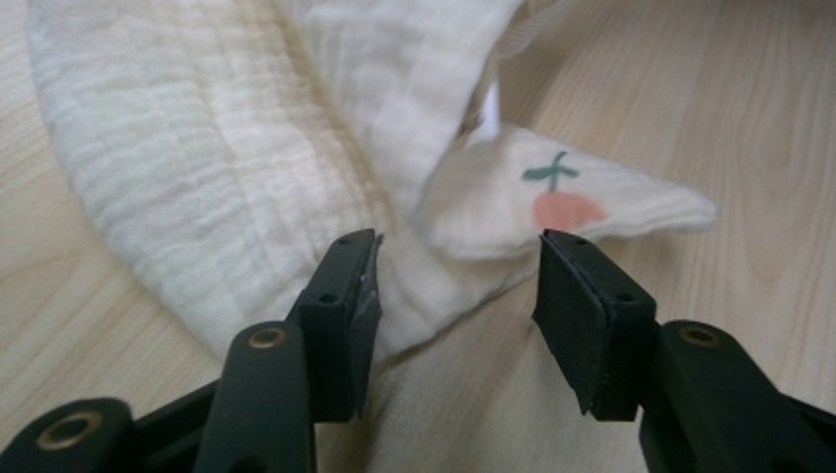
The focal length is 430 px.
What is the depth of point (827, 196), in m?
0.147
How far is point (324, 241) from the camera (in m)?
0.096
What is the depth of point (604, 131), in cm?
15.1
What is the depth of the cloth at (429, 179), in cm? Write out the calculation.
True size: about 13.6 cm
Opposite edges: (69, 179), (653, 179)
Size in the image = 653 - 69 = 584 px
Depth = focal length * true size / size in the image = 430 * 13.6 / 584 = 10.0 cm
